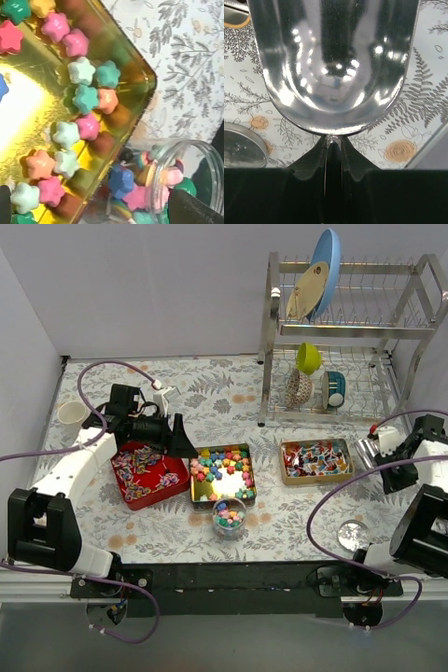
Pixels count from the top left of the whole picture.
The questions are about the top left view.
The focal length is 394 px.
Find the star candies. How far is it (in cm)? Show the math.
Location: (9, 38)
Edge pixels: (7, 20), (7, 53)
Apparent size = 53 − 20 = 33 px
Real size ≈ 2.3 cm
Depth = focal length × real size ÷ apparent size = 394 × 2.3 ÷ 33 = 27.5 cm
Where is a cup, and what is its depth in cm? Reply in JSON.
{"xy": [156, 191], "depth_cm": 29.1}
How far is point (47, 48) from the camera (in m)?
0.320
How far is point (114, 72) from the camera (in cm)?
33.8
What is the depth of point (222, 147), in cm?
49.1
